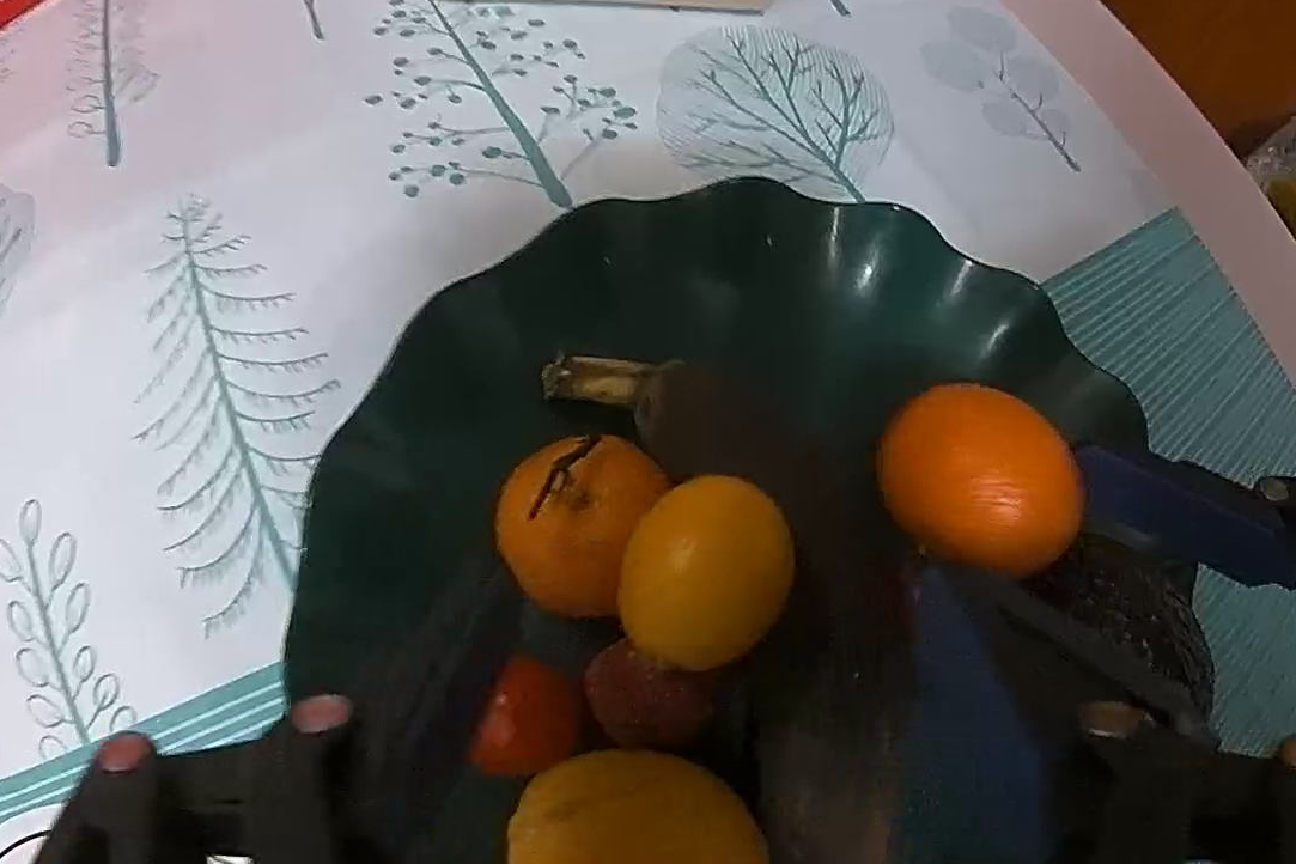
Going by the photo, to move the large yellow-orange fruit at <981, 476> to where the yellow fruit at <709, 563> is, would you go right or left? Left.
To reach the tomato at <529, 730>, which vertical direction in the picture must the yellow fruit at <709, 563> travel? Down.
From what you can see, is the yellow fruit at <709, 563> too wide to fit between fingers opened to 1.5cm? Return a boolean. True
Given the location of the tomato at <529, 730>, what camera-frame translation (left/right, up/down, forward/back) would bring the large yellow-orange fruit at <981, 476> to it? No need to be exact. Left 9cm, then down 5cm, then back 1cm.
